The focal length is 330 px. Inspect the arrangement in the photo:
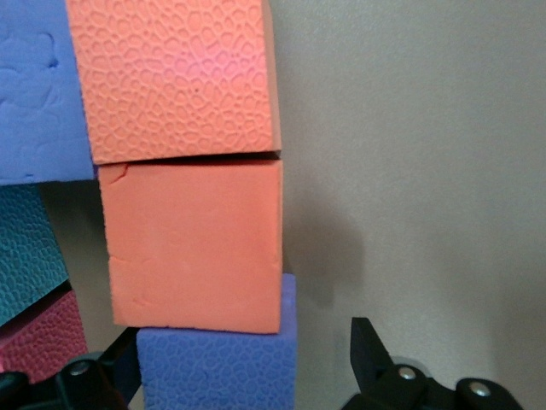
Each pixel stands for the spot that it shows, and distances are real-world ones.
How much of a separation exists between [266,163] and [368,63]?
0.264ft

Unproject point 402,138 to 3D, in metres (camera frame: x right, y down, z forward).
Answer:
(0.061, -0.033, 0.158)

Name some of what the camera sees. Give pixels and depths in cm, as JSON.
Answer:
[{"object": "purple foam cube", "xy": [218, 368], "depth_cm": 12.3}]

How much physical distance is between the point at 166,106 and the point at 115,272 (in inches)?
2.46

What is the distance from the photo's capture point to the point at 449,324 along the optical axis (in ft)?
0.571

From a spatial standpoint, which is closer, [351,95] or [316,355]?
[351,95]

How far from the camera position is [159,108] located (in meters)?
0.104

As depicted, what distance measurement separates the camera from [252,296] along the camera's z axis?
0.118 meters

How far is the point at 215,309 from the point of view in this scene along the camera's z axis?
11.9 centimetres

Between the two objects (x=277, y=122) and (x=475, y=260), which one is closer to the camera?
(x=277, y=122)

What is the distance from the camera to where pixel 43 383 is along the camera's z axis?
105 mm

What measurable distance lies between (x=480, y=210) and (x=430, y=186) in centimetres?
2.8

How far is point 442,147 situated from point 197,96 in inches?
4.64

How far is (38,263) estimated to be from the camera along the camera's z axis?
0.160 meters

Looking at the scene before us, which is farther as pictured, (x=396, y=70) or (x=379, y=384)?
(x=396, y=70)

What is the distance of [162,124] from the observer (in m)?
0.105

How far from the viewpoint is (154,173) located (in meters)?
0.112

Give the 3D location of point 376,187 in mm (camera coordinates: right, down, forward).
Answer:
(50, -10, 163)
